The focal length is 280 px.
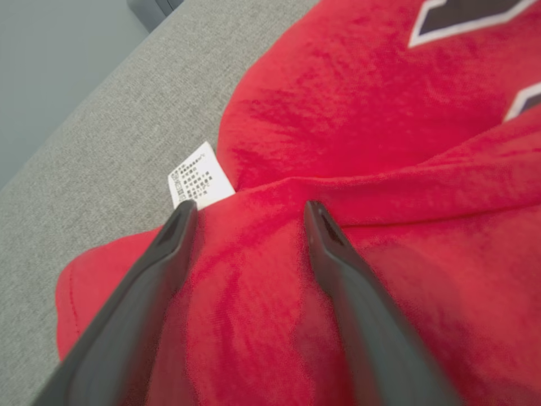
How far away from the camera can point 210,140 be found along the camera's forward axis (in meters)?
0.125

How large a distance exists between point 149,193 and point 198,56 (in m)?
0.082

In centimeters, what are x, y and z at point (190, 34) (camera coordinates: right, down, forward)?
(-4.7, -10.0, 15.7)

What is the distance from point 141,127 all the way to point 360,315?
5.16 inches

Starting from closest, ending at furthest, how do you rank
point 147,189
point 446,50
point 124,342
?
point 124,342, point 446,50, point 147,189

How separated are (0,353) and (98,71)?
44.3 centimetres

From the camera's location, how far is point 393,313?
7.3 cm

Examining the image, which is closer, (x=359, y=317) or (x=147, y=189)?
(x=359, y=317)

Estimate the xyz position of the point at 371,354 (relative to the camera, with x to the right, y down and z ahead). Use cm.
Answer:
(2.3, 3.5, 6.6)

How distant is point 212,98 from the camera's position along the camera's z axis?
0.134 m

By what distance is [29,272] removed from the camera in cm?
11.9

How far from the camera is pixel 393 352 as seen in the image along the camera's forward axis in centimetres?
6.7

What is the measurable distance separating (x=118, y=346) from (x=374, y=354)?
5.8 cm

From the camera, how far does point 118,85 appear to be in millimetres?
156

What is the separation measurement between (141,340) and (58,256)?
0.089 metres

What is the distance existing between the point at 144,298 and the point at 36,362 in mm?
82

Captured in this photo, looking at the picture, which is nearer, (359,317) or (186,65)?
(359,317)

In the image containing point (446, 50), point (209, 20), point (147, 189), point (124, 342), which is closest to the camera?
point (124, 342)

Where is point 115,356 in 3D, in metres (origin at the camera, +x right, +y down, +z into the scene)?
(-0.034, 0.034, 0.058)

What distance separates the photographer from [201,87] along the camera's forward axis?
139mm

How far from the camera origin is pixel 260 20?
0.145 meters

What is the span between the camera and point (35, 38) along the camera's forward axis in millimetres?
334

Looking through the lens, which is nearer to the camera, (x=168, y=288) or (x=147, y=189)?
(x=168, y=288)
